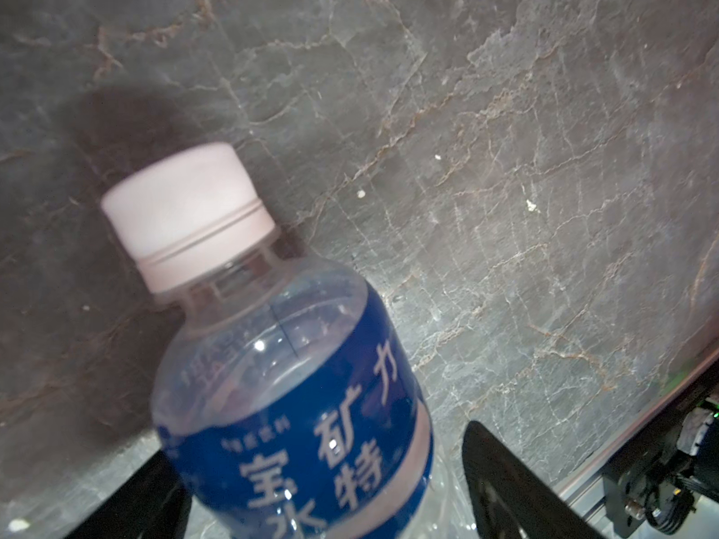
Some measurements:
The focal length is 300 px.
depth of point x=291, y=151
I'd say 10.5 cm.
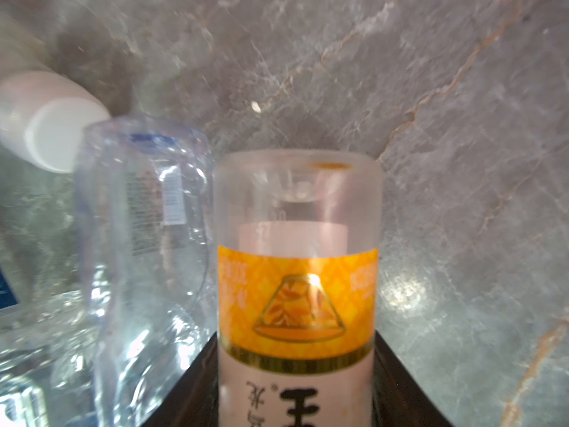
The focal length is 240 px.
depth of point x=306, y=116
I'd say 12.5 cm.
